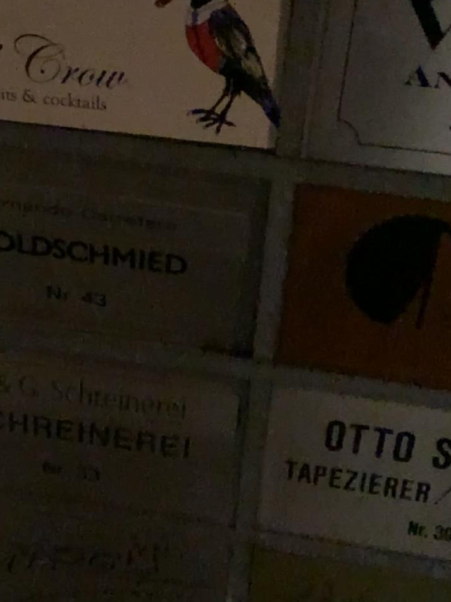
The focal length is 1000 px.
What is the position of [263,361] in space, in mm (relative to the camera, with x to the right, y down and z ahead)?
(34, 54, 909)

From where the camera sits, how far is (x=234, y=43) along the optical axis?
2.50ft

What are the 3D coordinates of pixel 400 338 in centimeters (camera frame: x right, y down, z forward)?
(15, 3, 87)

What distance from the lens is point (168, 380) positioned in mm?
944

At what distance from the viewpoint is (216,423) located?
3.16 ft

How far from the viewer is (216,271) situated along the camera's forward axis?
88 cm

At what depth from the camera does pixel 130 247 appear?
2.89ft

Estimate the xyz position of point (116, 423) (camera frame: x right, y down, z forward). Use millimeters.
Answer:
(-106, 118, 980)

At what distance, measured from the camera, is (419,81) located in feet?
2.46

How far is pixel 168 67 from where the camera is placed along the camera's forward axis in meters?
0.78

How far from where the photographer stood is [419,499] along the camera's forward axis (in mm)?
972

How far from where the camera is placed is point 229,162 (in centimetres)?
82
